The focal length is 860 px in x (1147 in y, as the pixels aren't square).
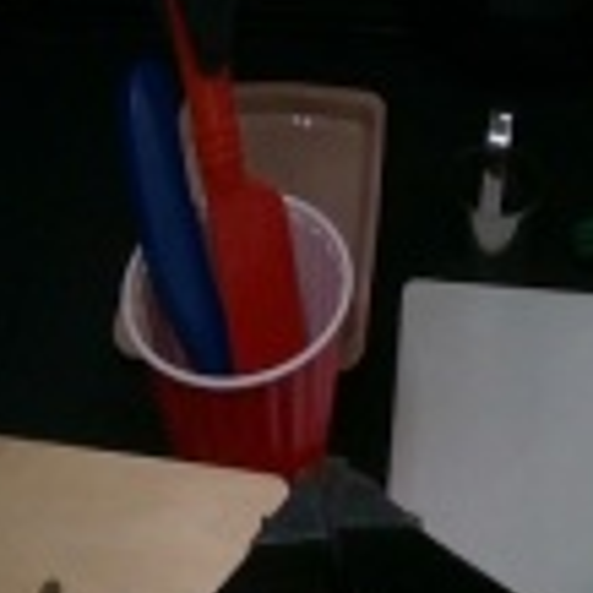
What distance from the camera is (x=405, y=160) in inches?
22.56

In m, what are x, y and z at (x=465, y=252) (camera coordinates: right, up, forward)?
(0.101, 0.019, 0.515)

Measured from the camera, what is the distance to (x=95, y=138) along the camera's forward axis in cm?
59.8

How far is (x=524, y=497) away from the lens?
0.406 m

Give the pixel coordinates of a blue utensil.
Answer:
[165,155]

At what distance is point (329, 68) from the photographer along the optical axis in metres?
0.641

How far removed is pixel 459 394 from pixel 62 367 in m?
0.218

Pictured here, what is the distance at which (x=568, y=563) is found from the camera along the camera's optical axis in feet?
1.264

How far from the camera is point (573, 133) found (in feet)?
1.909

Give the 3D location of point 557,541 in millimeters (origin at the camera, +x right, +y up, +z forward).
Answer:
(122, -86, 392)

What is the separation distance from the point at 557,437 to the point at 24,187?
36.0 centimetres

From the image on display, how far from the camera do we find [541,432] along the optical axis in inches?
16.91

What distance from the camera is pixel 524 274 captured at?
1.652ft

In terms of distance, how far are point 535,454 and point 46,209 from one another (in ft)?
1.075
